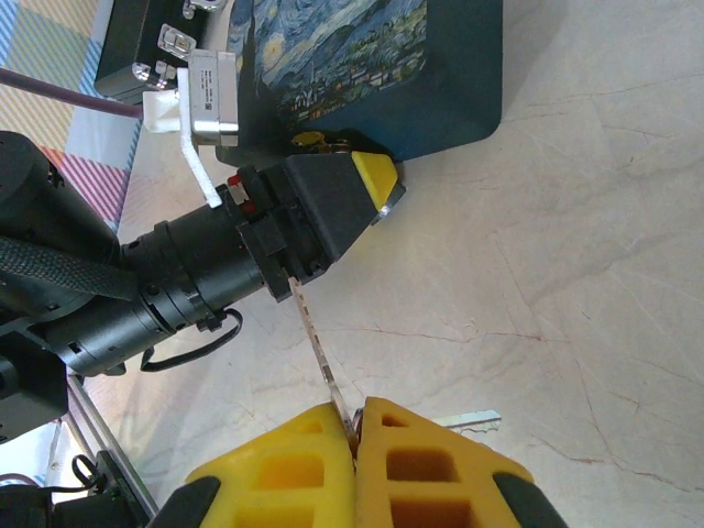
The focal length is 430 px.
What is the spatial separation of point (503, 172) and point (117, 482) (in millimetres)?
529

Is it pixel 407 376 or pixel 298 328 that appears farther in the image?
pixel 298 328

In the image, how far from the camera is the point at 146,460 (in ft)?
1.540

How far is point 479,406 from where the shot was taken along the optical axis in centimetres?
21.8

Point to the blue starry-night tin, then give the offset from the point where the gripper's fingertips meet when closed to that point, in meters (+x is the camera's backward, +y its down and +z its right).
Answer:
(363, 55), offset (-0.110, -0.134, 0.006)

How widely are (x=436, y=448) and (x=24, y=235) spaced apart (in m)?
0.159

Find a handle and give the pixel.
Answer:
(205, 4)

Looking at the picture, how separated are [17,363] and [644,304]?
0.898 ft

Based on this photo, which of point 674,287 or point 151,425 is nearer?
point 674,287

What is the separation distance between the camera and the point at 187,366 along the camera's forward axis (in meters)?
0.435

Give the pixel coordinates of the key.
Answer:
[320, 353]

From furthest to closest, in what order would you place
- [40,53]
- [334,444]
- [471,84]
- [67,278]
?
[40,53] > [471,84] > [67,278] > [334,444]

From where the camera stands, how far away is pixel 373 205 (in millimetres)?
234

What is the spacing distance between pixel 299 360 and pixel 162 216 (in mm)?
324

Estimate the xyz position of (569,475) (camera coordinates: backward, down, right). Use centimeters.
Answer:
(-18.5, 9.1, 9.6)

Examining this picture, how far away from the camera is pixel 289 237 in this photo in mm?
217

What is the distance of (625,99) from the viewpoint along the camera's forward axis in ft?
0.629

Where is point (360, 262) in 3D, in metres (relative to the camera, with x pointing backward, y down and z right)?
(-0.290, -0.002, 0.009)

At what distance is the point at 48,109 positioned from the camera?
0.626 m

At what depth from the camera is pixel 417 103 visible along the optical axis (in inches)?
7.87
